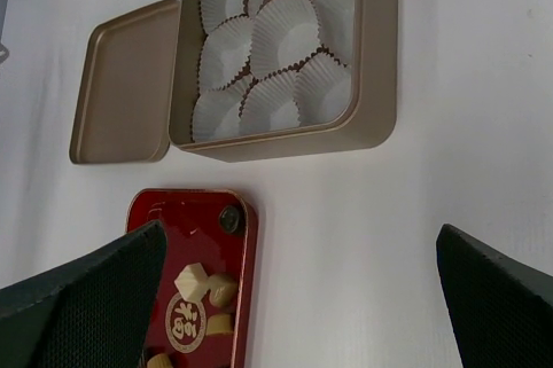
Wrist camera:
Which side of the image has the gold emblem in it, right or left?
Answer:
Left
Which vertical rule-of-thirds line is the gold emblem farther from: right or left?
Answer:
Right
If x were measured leftward from the right edge, which of the red tray at 187,213 and the image centre would have the higher x, the centre or the object?
Answer:
The object
